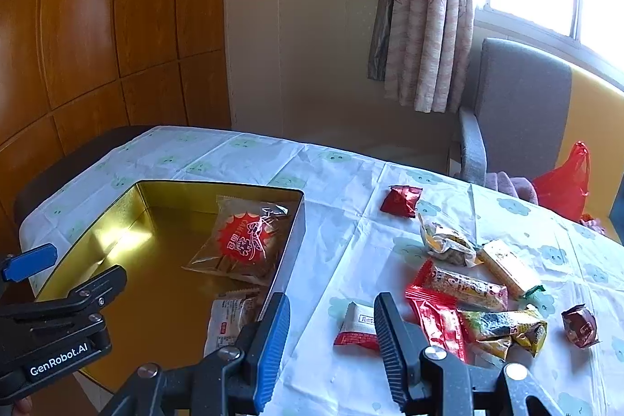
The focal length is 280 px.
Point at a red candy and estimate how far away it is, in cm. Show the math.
Pixel: (400, 201)
Endpoints: (386, 196), (416, 204)
Apparent size = sqrt((416 - 386)**2 + (204 - 196)**2) = 31 px
Physical size ~ 4.6 cm
Depth = focal length * physical size / apparent size = 280 * 4.6 / 31 = 41.5 cm
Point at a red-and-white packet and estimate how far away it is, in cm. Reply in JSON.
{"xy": [357, 325], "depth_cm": 24.0}
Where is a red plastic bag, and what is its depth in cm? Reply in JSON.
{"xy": [564, 180], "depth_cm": 55.7}
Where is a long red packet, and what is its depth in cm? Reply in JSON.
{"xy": [436, 321], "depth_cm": 24.2}
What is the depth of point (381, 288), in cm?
29.3
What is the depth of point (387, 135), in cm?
140.0
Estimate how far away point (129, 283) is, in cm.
26.9
